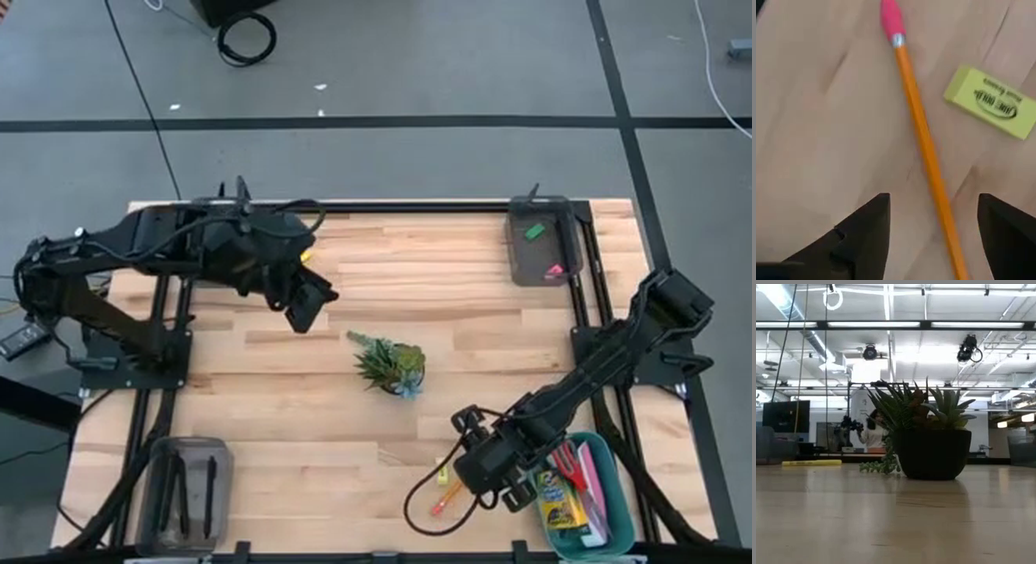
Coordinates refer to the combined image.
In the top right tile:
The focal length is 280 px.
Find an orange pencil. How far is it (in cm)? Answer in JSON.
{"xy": [926, 163], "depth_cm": 15.2}
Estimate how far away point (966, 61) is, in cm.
15.0
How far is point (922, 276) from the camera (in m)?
0.159
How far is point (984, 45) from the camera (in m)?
0.149
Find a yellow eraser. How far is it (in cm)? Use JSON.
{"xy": [994, 102], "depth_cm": 14.7}
